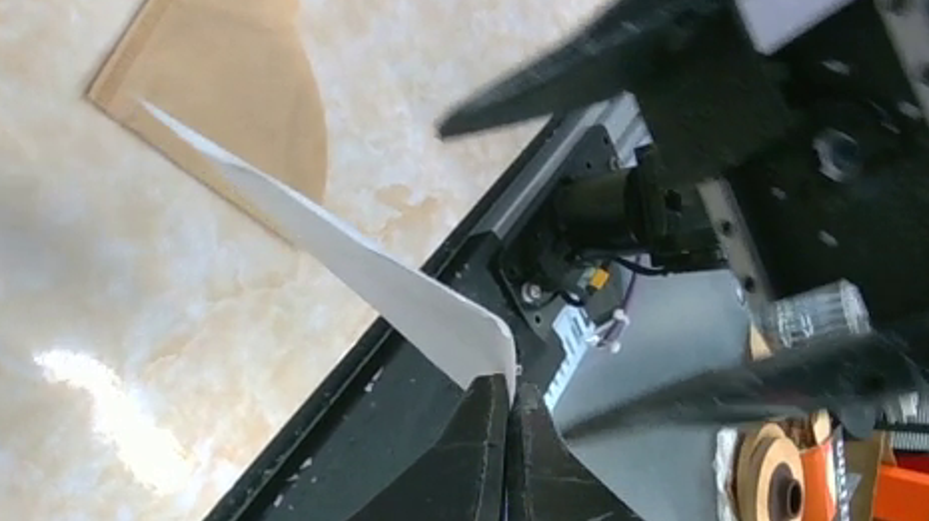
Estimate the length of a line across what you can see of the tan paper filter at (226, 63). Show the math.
Actual size ≈ 9.9 cm
Edge pixels: (144, 6), (324, 132)
Size in the image = √((324 - 144)² + (132 - 6)²) = 220 px
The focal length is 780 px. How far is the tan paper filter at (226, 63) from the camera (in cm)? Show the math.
Depth = focal length · actual size / size in the image = 780 · 9.9 / 220 = 35.1 cm
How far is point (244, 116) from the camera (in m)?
0.361
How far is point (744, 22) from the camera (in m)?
0.223
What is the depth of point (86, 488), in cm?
29.3
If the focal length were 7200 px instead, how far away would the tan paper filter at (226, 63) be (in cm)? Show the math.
Depth = focal length · actual size / size in the image = 7200 · 9.9 / 220 = 324.0 cm
